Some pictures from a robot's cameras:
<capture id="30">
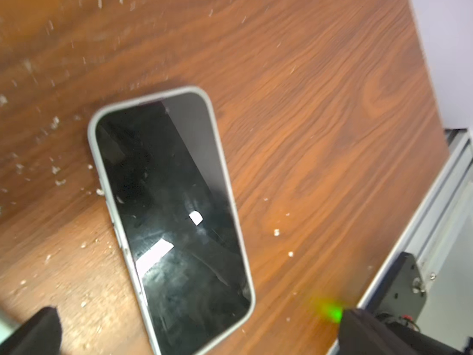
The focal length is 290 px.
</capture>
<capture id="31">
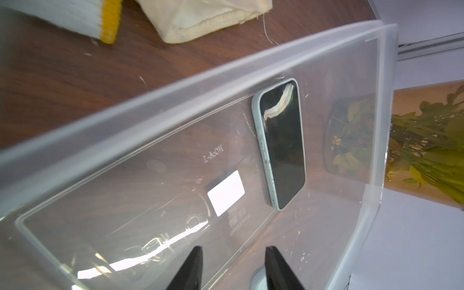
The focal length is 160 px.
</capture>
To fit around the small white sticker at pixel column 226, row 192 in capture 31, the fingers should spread 4.1 centimeters.
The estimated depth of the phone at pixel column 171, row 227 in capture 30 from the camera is 17.8 centimeters.
